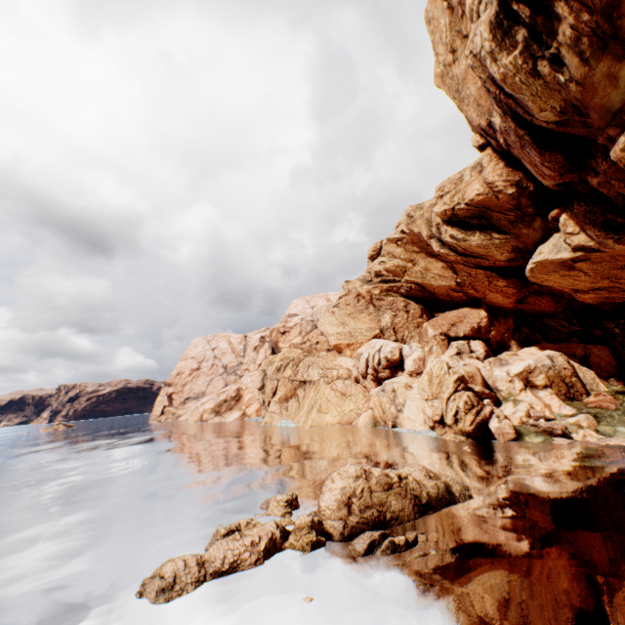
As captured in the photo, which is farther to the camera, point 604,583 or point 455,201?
point 455,201

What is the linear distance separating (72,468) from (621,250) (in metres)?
58.4

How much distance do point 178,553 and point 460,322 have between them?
4267 centimetres

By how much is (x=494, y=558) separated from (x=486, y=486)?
8.06 m

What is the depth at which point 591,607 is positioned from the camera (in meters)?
9.21

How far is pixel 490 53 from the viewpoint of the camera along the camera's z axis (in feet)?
62.8

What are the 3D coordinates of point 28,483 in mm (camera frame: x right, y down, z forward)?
(-27121, 16385, 29875)

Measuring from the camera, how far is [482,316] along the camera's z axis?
151 ft

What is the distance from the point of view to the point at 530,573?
10930 mm

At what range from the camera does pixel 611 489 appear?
678 inches

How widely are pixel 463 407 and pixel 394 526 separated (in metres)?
19.6

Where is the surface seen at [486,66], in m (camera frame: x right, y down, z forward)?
(11.50, -16.21, 20.62)

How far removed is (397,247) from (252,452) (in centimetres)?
3867

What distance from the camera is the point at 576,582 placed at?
1030 centimetres

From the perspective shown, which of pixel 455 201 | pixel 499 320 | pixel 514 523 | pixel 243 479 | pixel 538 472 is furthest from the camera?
pixel 499 320

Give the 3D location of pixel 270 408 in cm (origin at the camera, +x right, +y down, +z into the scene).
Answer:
(-844, 1910, 6206)

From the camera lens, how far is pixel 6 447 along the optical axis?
59.2 metres

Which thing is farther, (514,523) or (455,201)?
(455,201)

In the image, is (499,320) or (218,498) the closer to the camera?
(218,498)

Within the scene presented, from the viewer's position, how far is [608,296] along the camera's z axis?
1260 inches

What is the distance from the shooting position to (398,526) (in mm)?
15117

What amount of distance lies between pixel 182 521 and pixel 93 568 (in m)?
4.77

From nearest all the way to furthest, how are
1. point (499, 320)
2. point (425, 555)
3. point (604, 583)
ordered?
point (604, 583)
point (425, 555)
point (499, 320)
